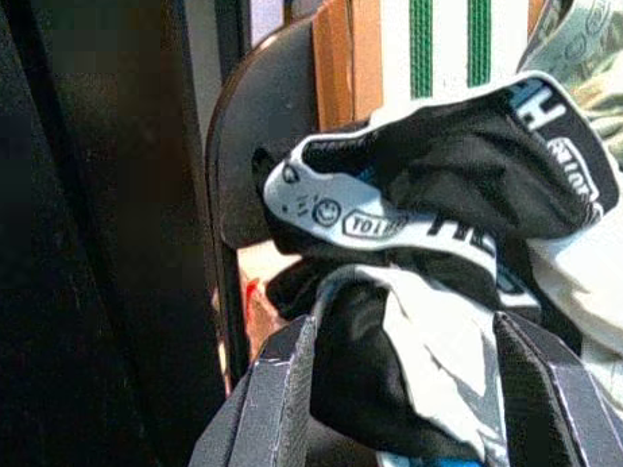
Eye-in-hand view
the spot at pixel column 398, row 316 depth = 22.3 cm
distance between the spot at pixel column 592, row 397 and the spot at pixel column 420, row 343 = 13.9 cm
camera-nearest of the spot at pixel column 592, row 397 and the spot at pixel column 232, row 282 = The spot at pixel column 592, row 397
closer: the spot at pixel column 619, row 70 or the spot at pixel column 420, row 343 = The spot at pixel column 420, row 343
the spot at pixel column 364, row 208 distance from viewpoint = 25.5 cm
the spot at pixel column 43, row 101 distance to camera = 20.8 cm
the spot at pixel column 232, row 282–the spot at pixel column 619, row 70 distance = 32.3 cm
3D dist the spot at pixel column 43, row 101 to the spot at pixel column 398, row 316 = 15.7 cm
